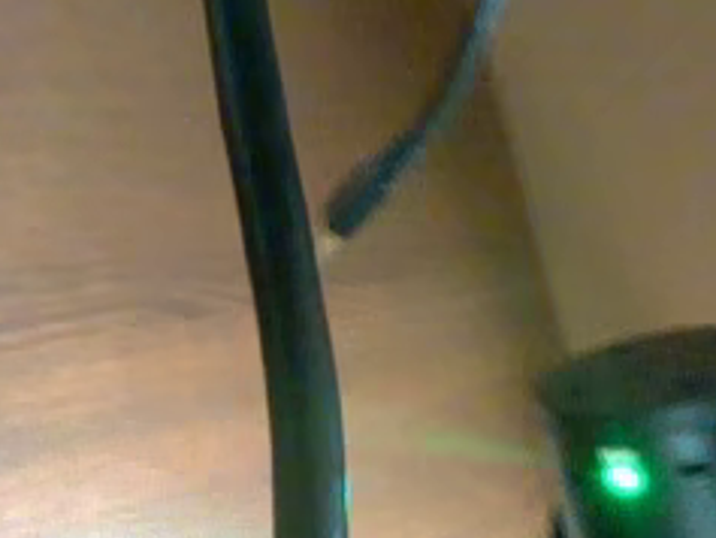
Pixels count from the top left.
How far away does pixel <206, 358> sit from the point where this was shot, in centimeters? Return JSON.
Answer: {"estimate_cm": 61.6}
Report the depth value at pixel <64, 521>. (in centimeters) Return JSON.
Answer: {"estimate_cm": 51.5}
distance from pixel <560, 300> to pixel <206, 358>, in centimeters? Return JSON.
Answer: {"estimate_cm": 44.1}
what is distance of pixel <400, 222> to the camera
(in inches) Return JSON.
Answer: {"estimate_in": 31.7}
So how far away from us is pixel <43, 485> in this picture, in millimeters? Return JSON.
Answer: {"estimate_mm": 512}
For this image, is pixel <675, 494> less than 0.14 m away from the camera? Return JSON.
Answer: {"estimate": false}
